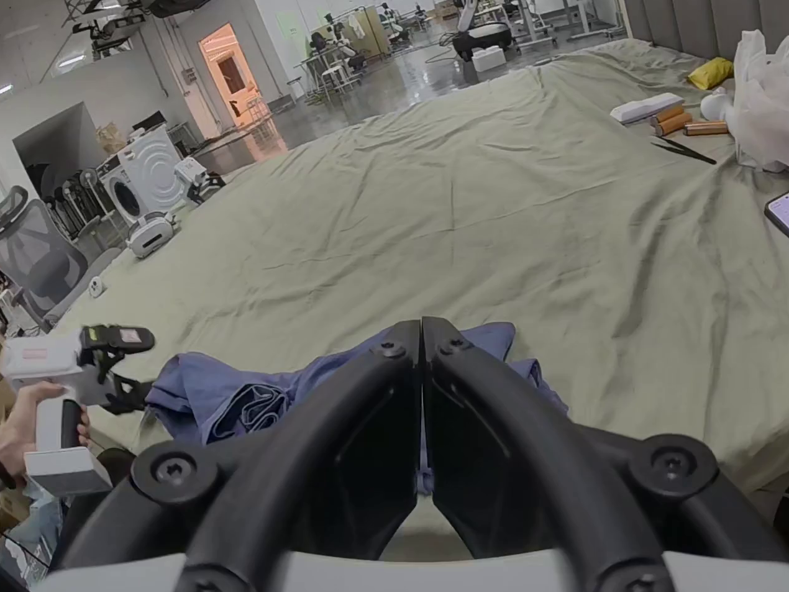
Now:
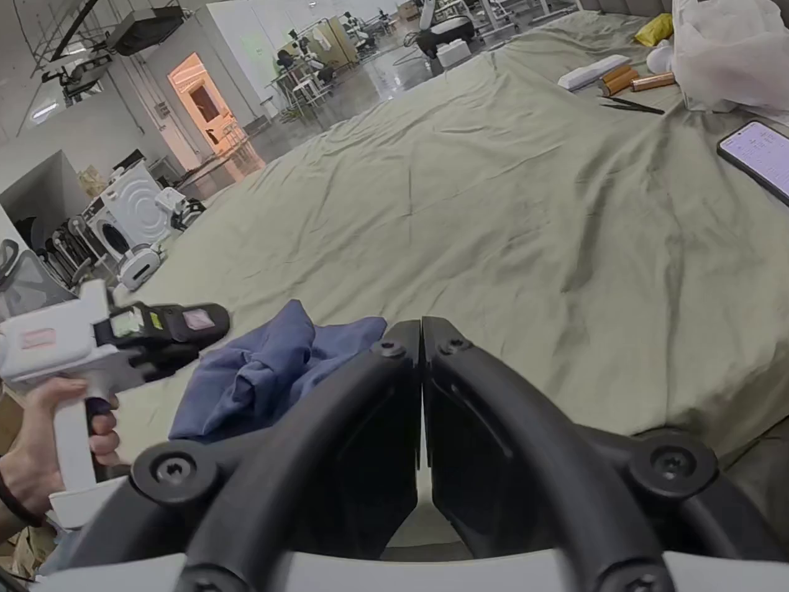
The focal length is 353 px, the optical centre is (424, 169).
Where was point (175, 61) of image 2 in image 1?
[208, 29]
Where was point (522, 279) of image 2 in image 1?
[571, 317]
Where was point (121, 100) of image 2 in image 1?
[149, 61]
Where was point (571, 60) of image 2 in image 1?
[623, 91]
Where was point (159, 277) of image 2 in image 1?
[170, 250]
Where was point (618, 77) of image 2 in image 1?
[672, 118]
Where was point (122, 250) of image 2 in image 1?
[133, 211]
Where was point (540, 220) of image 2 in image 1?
[591, 258]
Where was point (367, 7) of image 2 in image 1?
[405, 0]
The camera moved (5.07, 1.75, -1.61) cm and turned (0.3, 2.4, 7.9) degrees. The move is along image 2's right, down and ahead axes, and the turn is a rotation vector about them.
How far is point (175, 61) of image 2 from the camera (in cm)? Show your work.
Match in image 1: (208, 29)
Lens distortion: too large to triangulate
Estimated depth: about 612.9 cm
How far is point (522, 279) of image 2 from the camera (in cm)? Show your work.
Match in image 1: (571, 317)
Lens distortion: too large to triangulate
Estimated depth: about 31.7 cm
